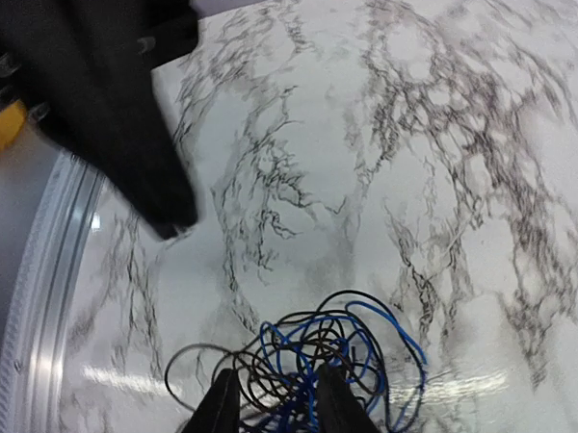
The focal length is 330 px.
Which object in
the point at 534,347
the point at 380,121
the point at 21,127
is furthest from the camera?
the point at 21,127

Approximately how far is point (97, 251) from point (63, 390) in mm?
142

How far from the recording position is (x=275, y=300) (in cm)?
22.7

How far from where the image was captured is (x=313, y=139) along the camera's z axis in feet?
0.944

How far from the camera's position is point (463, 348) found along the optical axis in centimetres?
17.9

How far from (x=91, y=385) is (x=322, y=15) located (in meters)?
0.496

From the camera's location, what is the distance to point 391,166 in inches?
10.01

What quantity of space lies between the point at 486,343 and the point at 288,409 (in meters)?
0.131

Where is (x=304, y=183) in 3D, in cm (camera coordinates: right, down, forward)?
(1.3, -2.7, 26.7)

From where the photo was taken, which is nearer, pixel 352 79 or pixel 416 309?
pixel 416 309

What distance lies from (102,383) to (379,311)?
0.228 m

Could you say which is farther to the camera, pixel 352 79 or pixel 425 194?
pixel 352 79

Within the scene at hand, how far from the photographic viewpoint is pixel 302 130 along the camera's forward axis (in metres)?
0.295

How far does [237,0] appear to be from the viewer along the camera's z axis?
0.503 meters

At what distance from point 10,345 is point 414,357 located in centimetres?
41.1

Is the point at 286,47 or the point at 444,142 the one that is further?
the point at 286,47

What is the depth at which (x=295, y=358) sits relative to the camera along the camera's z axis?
0.200 m

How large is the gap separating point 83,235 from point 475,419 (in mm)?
383

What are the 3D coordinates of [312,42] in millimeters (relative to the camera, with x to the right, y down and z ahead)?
(30, -208, 362)

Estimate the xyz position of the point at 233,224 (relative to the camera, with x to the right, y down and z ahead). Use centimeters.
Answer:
(-4.5, 0.7, 26.5)

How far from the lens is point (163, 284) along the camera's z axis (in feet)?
0.835

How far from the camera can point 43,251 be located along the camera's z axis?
316 millimetres

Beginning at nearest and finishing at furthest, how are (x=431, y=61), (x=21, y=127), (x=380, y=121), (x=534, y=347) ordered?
(x=534, y=347) < (x=380, y=121) < (x=431, y=61) < (x=21, y=127)
